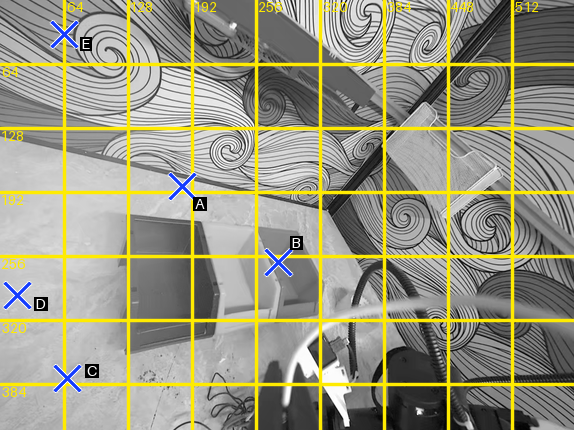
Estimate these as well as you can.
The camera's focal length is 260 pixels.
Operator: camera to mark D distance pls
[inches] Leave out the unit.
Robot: 12.4
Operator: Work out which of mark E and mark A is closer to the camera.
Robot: mark E
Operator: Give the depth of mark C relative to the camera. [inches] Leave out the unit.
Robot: 11.4
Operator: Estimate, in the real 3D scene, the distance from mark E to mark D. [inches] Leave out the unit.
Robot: 15.5
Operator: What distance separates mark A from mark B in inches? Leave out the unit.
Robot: 11.5
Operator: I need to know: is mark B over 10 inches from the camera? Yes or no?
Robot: Yes
